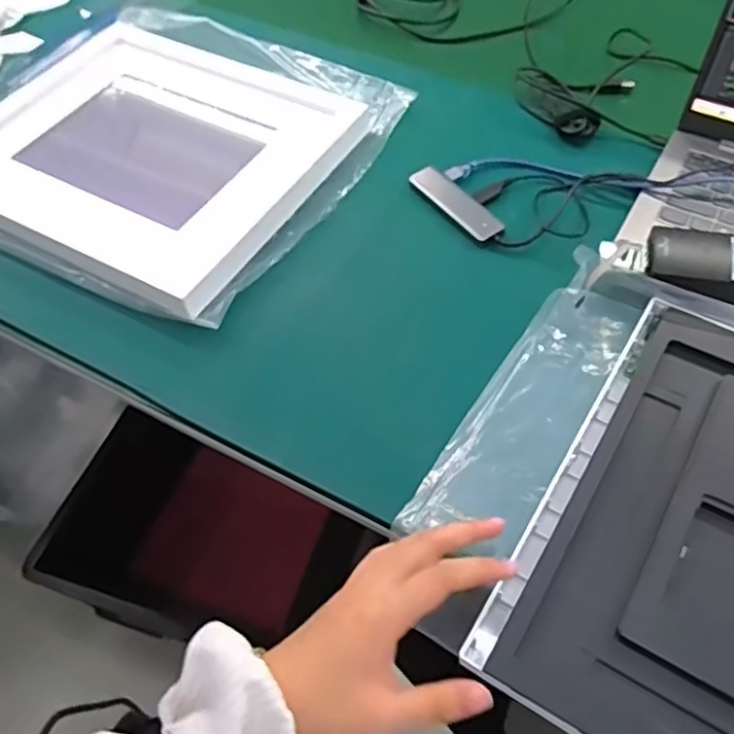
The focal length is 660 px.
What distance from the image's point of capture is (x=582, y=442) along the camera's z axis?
435mm

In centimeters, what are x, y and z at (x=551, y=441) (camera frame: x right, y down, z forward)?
(13.1, 5.2, 44.9)

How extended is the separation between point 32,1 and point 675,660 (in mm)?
1017

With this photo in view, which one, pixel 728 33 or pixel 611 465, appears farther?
pixel 728 33

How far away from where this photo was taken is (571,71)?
73.4 cm

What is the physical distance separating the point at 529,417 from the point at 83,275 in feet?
1.25

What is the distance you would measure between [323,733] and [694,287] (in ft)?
1.28

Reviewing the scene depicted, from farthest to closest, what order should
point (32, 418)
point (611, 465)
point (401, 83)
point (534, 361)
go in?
point (32, 418) > point (401, 83) > point (534, 361) > point (611, 465)

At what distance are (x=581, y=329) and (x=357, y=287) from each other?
0.599ft

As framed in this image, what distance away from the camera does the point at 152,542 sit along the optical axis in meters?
1.30

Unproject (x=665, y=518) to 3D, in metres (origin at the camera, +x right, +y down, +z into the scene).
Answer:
(0.184, 0.093, 0.386)

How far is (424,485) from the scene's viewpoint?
1.442ft

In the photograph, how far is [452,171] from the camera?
0.61 m

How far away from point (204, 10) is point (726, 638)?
2.702 ft

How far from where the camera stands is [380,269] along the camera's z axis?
0.55 metres

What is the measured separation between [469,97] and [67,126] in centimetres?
41.0

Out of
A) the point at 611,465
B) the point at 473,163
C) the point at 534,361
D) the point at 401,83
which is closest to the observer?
the point at 611,465

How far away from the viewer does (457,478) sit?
438 millimetres

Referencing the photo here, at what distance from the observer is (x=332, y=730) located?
1.078 ft

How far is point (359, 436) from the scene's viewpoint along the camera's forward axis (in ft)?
1.82

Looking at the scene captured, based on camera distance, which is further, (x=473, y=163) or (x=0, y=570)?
(x=0, y=570)

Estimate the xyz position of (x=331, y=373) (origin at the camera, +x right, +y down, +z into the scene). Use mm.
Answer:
(-26, 6, 543)
